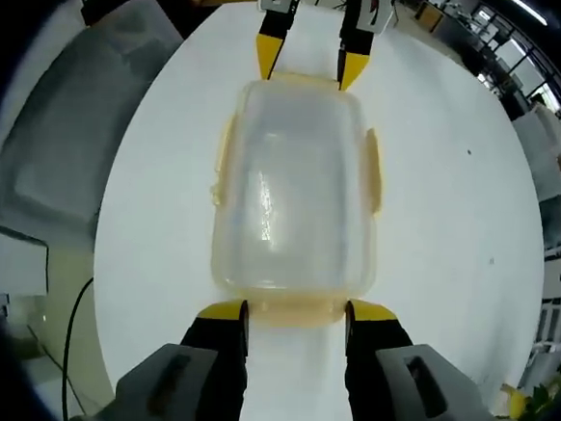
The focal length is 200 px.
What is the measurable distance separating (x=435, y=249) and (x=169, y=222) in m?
0.312

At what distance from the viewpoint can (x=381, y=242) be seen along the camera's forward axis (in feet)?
0.651

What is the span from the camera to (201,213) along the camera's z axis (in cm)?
19.6

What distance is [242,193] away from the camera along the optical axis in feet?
0.653

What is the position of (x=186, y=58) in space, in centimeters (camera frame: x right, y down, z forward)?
(-17.5, -27.3, 26.3)

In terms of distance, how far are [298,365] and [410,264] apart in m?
0.165

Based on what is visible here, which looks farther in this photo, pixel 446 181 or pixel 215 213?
pixel 446 181

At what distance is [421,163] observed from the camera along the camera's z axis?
0.230m

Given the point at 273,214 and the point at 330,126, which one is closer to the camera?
the point at 273,214

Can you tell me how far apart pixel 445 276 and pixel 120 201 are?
1.384 ft

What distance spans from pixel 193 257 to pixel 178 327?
0.077 metres

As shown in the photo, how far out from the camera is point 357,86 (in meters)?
0.258

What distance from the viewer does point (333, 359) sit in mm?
164

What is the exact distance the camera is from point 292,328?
0.565 ft

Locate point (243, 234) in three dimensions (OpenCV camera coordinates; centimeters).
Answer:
(-3.5, 2.3, 19.1)

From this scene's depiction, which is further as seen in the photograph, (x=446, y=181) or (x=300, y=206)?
(x=446, y=181)

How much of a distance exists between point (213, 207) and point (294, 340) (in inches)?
6.07

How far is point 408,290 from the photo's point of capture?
7.31 inches

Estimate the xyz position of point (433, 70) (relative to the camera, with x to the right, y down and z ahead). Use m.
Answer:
(0.388, -0.370, 0.322)

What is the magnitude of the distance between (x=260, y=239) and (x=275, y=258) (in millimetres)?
23

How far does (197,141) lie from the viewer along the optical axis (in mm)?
217
